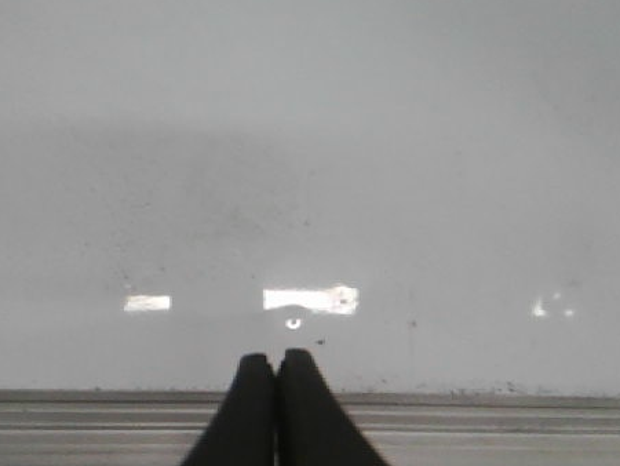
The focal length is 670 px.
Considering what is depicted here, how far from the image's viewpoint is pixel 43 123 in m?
0.157

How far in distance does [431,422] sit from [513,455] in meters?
0.019

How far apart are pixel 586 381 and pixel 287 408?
0.107 metres

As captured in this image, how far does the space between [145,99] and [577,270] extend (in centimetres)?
11.4

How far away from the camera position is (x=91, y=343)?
157 millimetres

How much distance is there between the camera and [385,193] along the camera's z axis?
167mm

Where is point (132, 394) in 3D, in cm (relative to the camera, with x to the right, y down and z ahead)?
(-4.1, 3.8, 15.6)

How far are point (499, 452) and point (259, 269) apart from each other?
0.069 metres

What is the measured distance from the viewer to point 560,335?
0.171 m

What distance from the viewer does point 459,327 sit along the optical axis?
6.62 inches

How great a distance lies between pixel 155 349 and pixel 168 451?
2.4 centimetres

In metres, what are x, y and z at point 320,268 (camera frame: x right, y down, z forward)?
(0.002, 0.009, 0.164)

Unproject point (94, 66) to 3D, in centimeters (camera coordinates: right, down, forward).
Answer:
(-5.1, -4.0, 15.8)

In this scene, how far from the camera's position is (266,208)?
0.163 meters

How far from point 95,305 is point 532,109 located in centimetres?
11.7

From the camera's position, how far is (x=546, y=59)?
0.562 feet

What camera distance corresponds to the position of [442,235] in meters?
0.168

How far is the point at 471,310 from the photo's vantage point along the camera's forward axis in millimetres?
169
